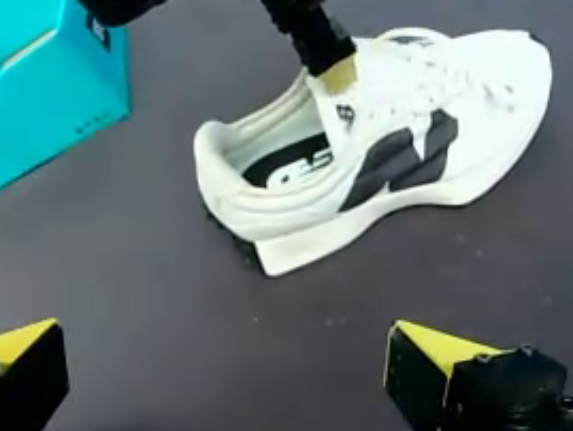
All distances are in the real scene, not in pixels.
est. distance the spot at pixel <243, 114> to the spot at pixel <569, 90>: 0.314 m
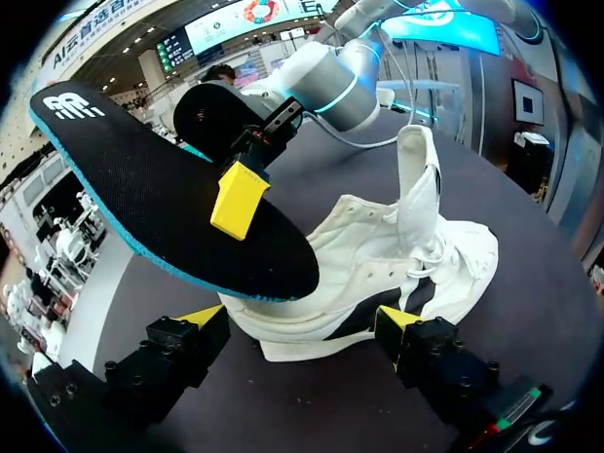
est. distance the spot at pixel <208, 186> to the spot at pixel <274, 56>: 6.591 m
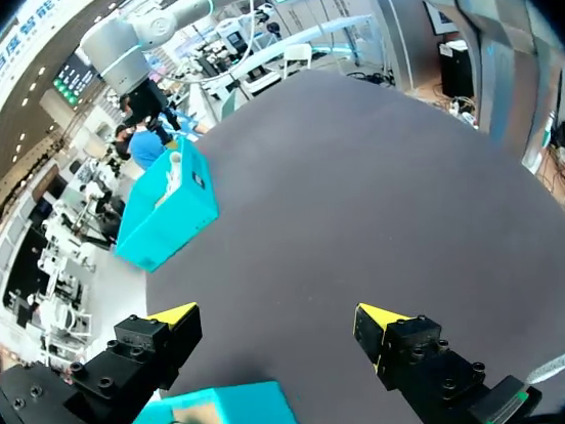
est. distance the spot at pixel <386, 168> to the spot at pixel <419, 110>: 0.244 m
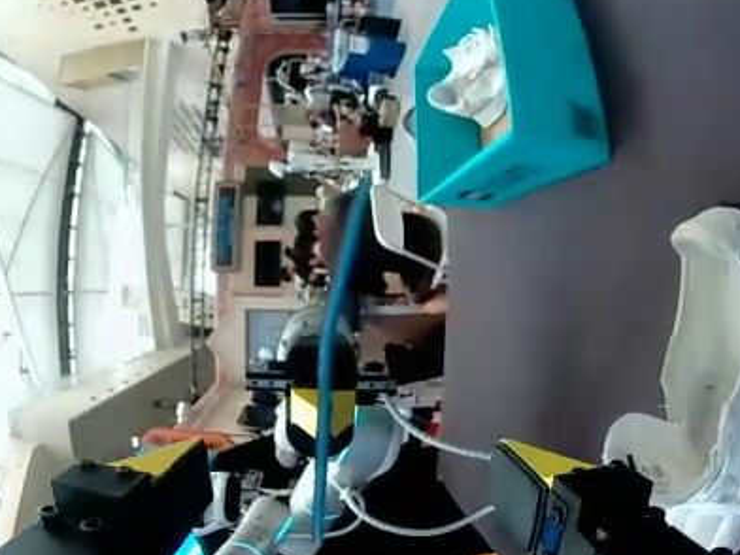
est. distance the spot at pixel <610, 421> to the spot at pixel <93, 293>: 8.593 m
